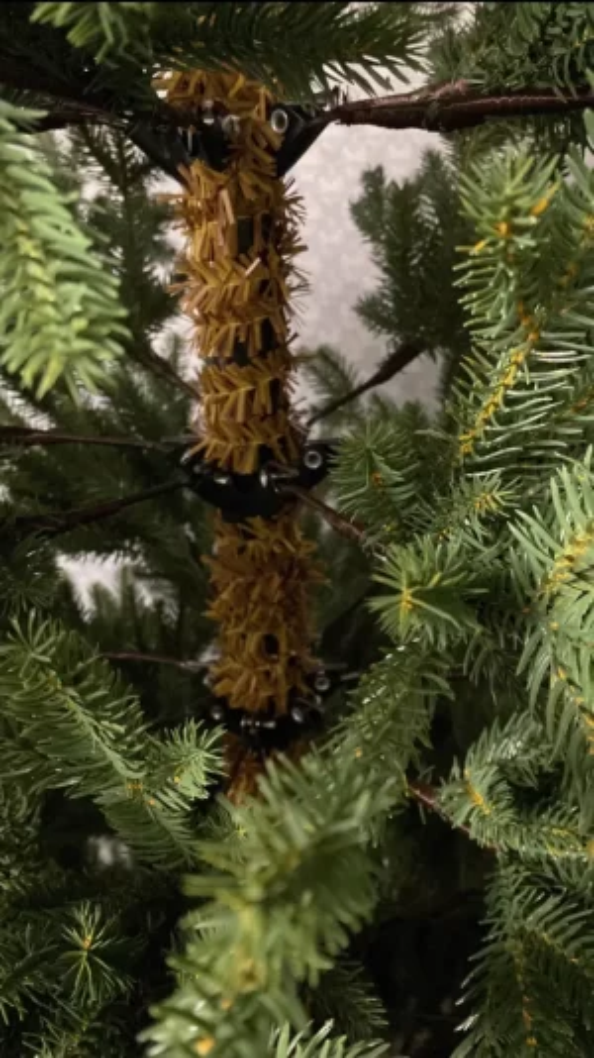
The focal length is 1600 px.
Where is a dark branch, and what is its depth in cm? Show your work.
Location: (375, 379)
Edges: (307, 424), (420, 345)
Size in pixels = sqrt((420 - 307)^2 + (424 - 345)^2) = 138 px
Actual size: about 9.7 cm
Depth = focal length * actual size / size in pixels = 1600 * 9.7 / 138 = 112.5 cm
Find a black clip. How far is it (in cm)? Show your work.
Location: (258, 484)
Edges: (193, 490), (329, 466)
Size in pixels = sqrt((329 - 193)^2 + (490 - 466)^2) = 138 px
Actual size: about 7.9 cm
Depth = focal length * actual size / size in pixels = 1600 * 7.9 / 138 = 91.6 cm
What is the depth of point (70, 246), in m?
0.651
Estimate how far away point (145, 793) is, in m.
0.764
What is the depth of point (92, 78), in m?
0.765
